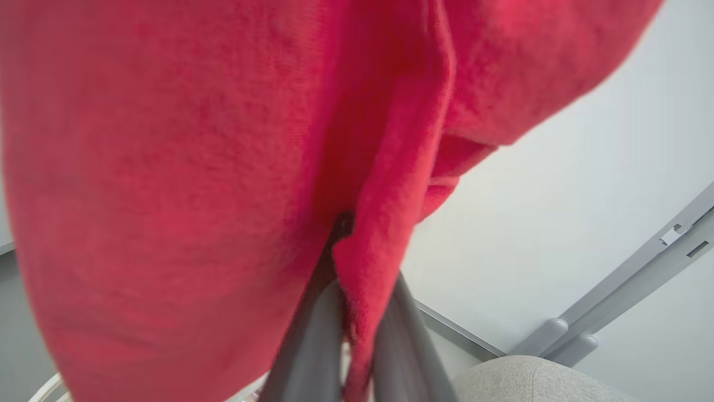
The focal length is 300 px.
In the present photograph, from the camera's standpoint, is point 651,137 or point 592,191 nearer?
point 651,137

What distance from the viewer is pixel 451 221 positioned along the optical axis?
23.55 inches

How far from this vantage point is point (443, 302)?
0.683 metres

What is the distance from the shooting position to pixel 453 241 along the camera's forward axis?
613 millimetres

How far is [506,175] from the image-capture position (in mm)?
527

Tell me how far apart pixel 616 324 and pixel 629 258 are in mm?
142

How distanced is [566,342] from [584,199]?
309 millimetres

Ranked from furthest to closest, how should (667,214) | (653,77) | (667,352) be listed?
(667,352), (667,214), (653,77)

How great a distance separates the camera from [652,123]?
42.4cm

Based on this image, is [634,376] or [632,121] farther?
[634,376]

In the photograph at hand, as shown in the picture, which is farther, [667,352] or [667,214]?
[667,352]

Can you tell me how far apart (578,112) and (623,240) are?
23.2cm

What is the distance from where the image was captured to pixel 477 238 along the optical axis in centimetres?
59.2

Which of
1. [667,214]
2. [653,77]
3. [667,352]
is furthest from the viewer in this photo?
[667,352]

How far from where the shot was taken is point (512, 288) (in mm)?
606

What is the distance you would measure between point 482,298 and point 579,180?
302 mm

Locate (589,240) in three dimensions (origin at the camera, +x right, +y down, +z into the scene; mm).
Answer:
(402, 69, 519)

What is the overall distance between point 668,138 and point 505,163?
220 millimetres

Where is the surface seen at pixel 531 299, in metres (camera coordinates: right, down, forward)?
(0.349, 0.198, 0.601)

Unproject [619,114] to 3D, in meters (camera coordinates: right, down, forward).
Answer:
(0.388, -0.127, 0.435)

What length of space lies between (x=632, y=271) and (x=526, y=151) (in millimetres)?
282

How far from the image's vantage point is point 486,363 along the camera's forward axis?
0.409m

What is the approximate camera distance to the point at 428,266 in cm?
65.9
